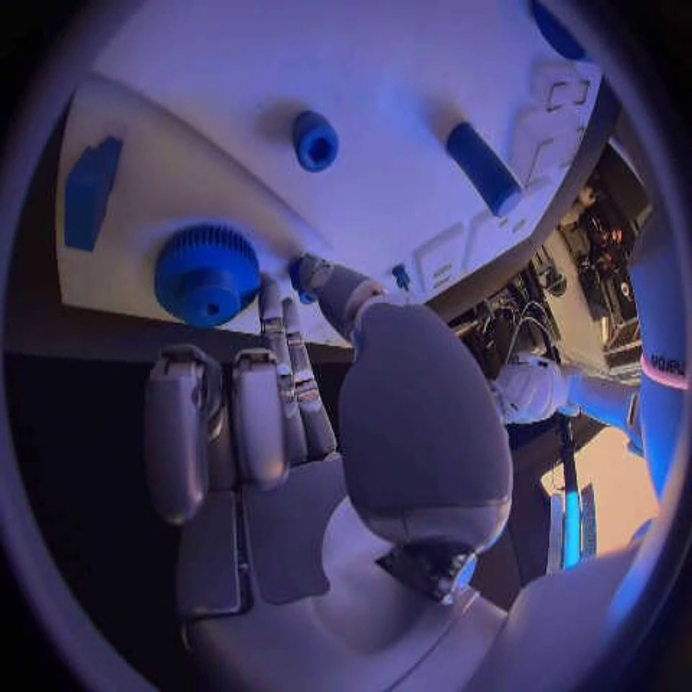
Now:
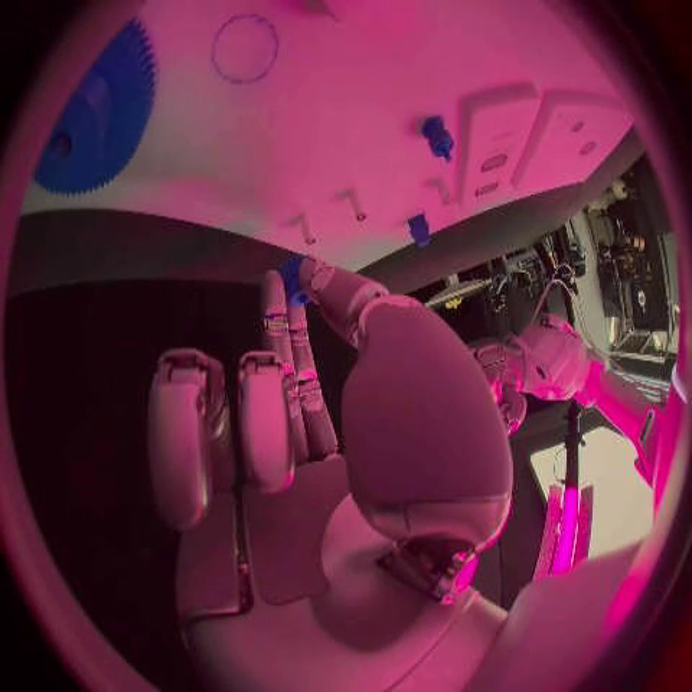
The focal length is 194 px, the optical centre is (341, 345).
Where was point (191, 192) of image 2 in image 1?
[255, 322]
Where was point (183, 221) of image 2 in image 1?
[245, 335]
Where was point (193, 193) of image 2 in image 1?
[257, 322]
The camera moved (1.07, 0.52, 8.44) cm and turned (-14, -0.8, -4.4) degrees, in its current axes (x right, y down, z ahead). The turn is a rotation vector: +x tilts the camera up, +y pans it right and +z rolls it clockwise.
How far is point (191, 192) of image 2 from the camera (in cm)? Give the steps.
Match in image 1: (255, 322)
Lens distortion: too large to triangulate
Estimated depth ≈ 7.7 cm
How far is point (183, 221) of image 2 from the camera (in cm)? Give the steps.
Match in image 1: (245, 335)
Lens distortion: too large to triangulate
Estimated depth ≈ 9.2 cm
